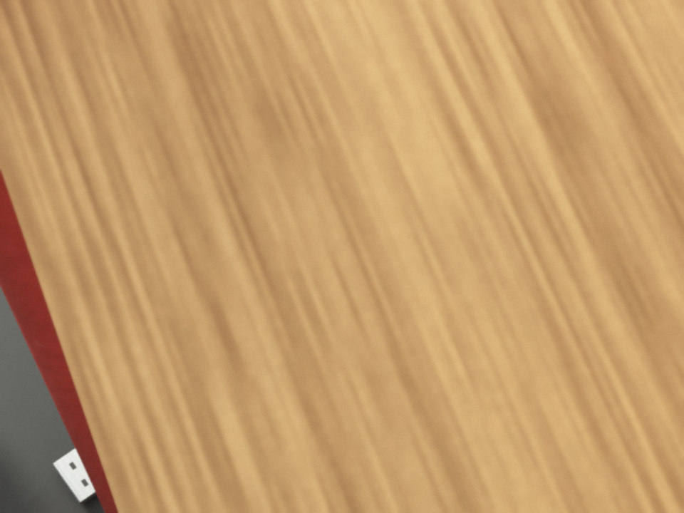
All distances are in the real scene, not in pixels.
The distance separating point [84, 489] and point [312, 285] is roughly 0.31 meters.
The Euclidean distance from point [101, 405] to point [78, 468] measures 0.31 meters.
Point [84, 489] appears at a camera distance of 0.53 meters.
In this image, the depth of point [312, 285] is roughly 0.23 meters.
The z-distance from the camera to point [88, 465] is 0.43 meters.
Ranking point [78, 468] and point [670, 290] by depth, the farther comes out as point [78, 468].
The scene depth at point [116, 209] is 0.24 meters.
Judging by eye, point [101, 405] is 0.23 meters from the camera.
